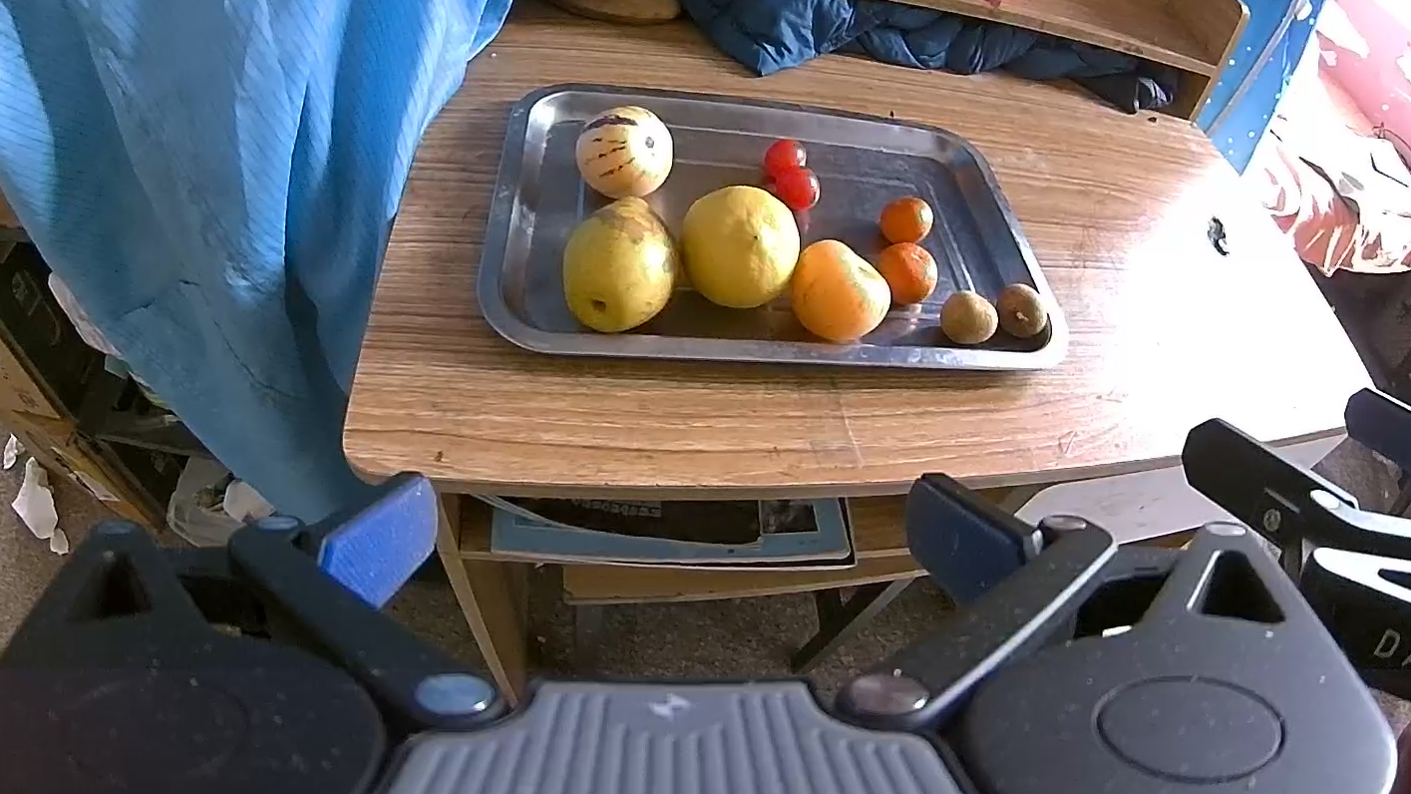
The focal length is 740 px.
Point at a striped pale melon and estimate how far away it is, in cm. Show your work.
Position in the image: (623, 151)
Edges: (574, 152), (674, 152)
Size in pixels = 674 - 574 = 100 px
Actual size ≈ 5.3 cm
Distance from the camera = focal length × actual size / size in pixels = 740 × 5.3 / 100 = 39.2 cm
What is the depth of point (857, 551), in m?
0.430
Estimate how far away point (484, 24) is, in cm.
48.0
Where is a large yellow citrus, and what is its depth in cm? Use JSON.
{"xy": [741, 245], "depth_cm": 32.0}
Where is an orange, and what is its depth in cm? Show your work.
Position in the image: (839, 289)
Edges: (799, 257), (872, 331)
Size in pixels = √((872 - 799)² + (331 - 257)²) = 104 px
Actual size ≈ 4.8 cm
Distance from the camera = focal length × actual size / size in pixels = 740 × 4.8 / 104 = 34.2 cm
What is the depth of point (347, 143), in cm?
37.2
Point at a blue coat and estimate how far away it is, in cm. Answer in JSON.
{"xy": [195, 7], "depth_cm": 26.6}
